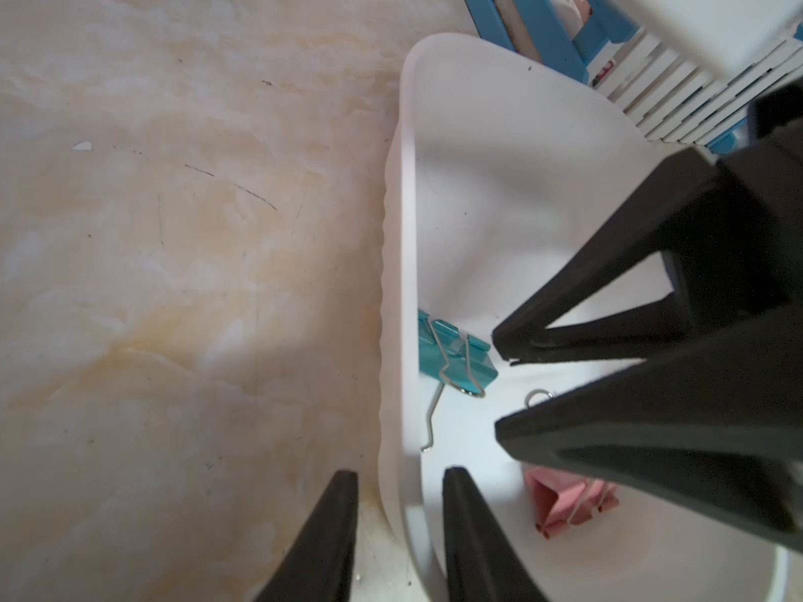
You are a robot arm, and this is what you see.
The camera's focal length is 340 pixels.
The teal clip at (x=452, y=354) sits 3.4 in from the gripper's fingertips.
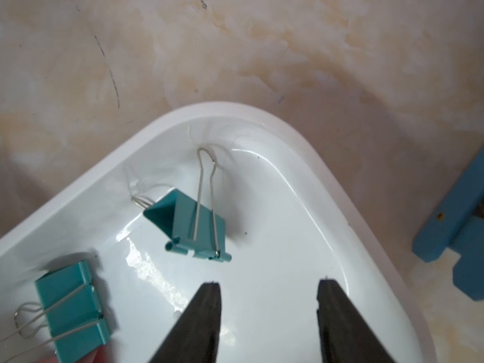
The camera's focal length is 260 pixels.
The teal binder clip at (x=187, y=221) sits 2.1 in from the gripper's fingertips.
